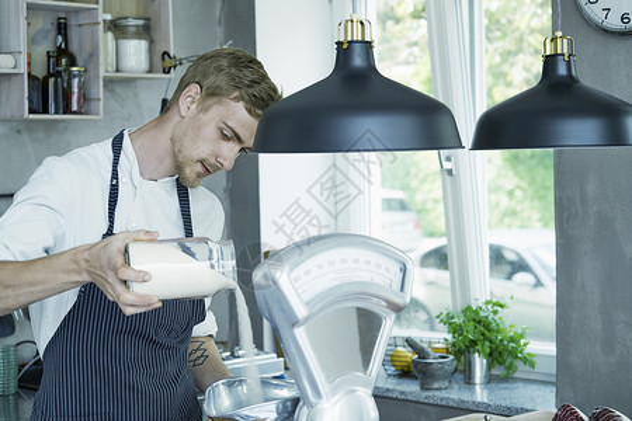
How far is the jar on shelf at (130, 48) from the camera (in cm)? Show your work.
Edge pixels: (130, 16), (130, 73)
Actual size: about 22.1 cm
Size in the image = 73 - 16 = 57 px
Focal length: about 890 px
Depth = focal length * actual size / size in the image = 890 * 22.1 / 57 = 345.1 cm
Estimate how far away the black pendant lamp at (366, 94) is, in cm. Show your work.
Edge pixels: (253, 148), (463, 144)
Actual size: about 30.7 cm
Size in the image = sqrt((463 - 253)^2 + (148 - 144)^2) = 210 px
Depth = focal length * actual size / size in the image = 890 * 30.7 / 210 = 130.1 cm
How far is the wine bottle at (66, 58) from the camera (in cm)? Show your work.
Edge pixels: (58, 16), (67, 91)
Actual size: about 28.1 cm
Size in the image = sqrt((67 - 58)^2 + (91 - 16)^2) = 76 px
Depth = focal length * actual size / size in the image = 890 * 28.1 / 76 = 329.1 cm
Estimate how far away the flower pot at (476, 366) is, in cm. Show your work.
Edge pixels: (476, 352), (476, 385)
Actual size: about 12.5 cm
Size in the image = 385 - 352 = 33 px
Depth = focal length * actual size / size in the image = 890 * 12.5 / 33 = 337.1 cm
